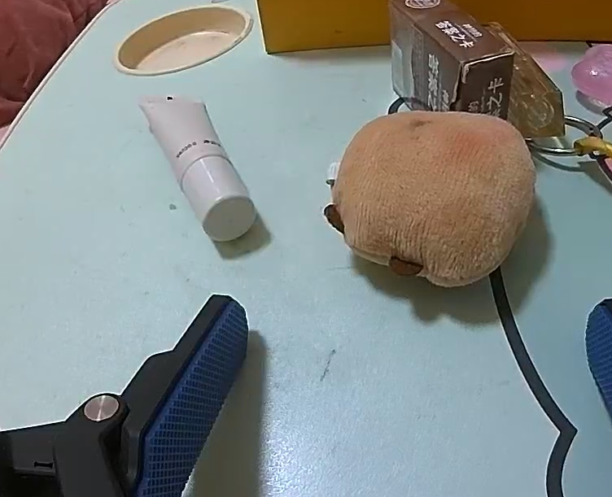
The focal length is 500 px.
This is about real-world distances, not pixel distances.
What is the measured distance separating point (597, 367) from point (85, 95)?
0.802 ft

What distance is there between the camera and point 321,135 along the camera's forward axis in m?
0.181

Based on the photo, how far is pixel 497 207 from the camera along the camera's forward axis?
0.111 meters

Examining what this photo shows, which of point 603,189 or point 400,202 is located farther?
point 603,189

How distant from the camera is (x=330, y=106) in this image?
0.193 m

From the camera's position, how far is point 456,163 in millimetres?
115

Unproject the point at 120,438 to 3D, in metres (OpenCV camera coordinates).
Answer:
(-0.033, 0.033, 0.078)

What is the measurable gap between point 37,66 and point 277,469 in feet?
2.694

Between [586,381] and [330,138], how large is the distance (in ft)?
0.392

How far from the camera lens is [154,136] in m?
0.196

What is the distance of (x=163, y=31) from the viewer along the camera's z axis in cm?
27.9

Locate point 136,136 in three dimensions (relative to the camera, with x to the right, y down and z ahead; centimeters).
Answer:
(-7.2, -4.4, 19.8)

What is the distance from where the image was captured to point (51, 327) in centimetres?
14.2

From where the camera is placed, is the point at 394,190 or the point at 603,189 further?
the point at 603,189

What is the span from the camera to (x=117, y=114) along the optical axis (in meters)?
0.212

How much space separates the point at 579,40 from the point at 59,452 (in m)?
0.258

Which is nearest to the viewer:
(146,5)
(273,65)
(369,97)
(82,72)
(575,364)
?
(575,364)

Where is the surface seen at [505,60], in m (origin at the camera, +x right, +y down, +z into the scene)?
(0.058, -0.055, 0.132)

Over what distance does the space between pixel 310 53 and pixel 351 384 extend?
6.43 inches

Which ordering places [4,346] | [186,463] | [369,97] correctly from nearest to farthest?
[186,463]
[4,346]
[369,97]

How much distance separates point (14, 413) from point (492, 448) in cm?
12.9

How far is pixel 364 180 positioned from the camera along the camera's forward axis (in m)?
0.123

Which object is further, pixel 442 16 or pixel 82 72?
pixel 82 72
